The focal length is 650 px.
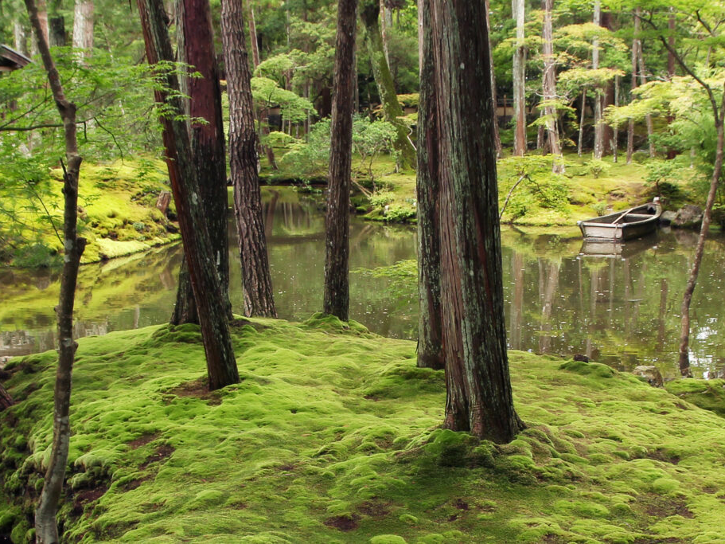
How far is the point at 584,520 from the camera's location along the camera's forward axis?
3.84m

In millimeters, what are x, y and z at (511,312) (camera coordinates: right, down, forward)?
(3134, 854, 13697)

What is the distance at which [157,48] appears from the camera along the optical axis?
223 inches

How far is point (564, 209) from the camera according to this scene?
22.5 m

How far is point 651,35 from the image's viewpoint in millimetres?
9270

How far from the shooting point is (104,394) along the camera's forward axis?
257 inches

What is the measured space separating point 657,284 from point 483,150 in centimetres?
1294

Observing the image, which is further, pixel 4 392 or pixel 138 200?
pixel 138 200

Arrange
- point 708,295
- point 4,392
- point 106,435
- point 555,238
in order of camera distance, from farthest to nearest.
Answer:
point 555,238 → point 708,295 → point 4,392 → point 106,435

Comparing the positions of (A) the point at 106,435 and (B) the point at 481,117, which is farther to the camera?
(A) the point at 106,435

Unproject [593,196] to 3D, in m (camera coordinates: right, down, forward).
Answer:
(9.23, -3.03, 26.03)

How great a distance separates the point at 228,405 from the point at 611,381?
4.02m

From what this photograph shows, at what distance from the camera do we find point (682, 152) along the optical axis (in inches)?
1105

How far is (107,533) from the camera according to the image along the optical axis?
13.9 ft

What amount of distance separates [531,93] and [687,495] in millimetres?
32080

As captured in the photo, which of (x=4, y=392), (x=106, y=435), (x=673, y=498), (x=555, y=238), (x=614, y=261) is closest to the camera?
(x=673, y=498)

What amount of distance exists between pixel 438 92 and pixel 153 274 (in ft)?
48.6

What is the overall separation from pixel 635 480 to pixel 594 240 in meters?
18.6

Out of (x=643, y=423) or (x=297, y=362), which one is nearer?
(x=643, y=423)

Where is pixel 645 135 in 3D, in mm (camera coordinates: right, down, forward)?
(14985, -7241, 34421)

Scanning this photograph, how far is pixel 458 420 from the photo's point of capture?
472 cm

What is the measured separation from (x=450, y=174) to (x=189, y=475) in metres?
2.89

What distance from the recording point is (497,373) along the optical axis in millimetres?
4573
